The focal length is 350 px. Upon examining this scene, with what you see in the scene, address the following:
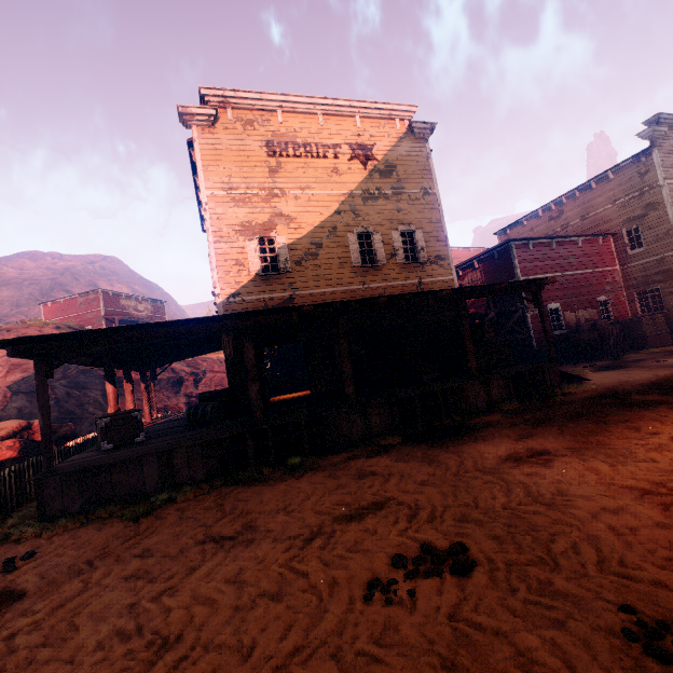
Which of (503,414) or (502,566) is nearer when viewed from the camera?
(502,566)

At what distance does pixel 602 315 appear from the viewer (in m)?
20.4

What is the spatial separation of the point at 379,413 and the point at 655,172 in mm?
22757

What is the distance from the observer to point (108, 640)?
3.25m

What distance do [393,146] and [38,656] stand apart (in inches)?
679

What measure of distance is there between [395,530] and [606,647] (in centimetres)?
228

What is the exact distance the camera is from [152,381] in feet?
60.4

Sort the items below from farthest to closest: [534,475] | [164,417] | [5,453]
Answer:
[164,417]
[5,453]
[534,475]

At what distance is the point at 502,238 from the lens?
3019 centimetres

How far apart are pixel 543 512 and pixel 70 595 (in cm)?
570

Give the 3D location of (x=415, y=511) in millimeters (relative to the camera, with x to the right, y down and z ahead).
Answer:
(1084, 2391, 4753)

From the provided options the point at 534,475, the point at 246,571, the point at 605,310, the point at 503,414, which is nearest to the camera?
the point at 246,571

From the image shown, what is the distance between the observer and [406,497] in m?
5.19

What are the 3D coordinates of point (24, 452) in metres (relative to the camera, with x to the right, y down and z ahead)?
(-10.61, 3.91, 11.83)

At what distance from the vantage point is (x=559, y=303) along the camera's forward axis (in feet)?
63.9

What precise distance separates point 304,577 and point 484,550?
1.91m

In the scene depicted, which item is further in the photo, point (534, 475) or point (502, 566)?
point (534, 475)

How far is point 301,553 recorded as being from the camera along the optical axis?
417 cm

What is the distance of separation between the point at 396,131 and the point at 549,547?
16313mm

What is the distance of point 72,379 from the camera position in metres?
20.8

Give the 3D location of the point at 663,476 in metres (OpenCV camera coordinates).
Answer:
(4.27, 1.81, 4.50)

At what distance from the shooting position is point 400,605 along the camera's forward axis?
3.06m
